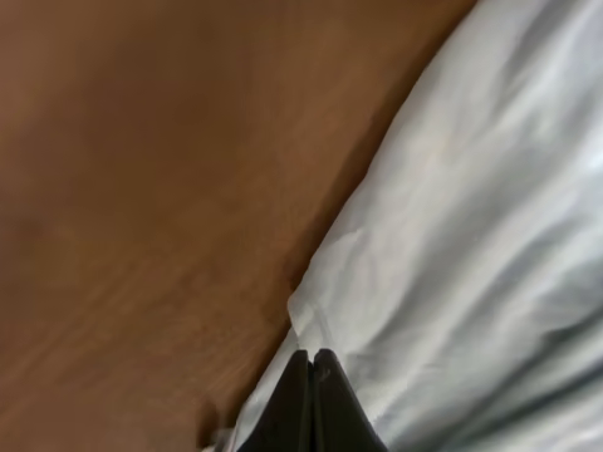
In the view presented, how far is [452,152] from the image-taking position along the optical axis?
21.0cm

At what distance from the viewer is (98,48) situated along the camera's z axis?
206mm

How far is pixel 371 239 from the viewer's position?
0.207 meters

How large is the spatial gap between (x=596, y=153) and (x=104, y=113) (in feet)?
0.852

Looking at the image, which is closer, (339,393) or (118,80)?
(339,393)

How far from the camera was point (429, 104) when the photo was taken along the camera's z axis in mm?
209

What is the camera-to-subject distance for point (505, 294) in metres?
0.212

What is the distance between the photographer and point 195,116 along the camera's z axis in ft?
0.685

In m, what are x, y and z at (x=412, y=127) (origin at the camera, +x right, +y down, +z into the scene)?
(0.058, -0.051, 0.208)

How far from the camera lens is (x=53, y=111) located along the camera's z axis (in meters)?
0.205

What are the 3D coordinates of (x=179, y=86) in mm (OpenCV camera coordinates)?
(-62, -71, 208)

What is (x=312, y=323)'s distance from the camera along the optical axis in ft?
0.653

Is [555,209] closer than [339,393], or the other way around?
[339,393]

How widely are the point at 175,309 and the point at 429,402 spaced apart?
140 millimetres

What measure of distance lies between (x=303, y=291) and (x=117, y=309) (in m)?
0.093

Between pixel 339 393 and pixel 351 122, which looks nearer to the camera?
pixel 339 393

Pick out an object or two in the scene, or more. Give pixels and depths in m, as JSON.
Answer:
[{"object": "bare brown table", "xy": [104, 188], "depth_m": 0.206}]

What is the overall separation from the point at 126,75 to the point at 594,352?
0.286 meters
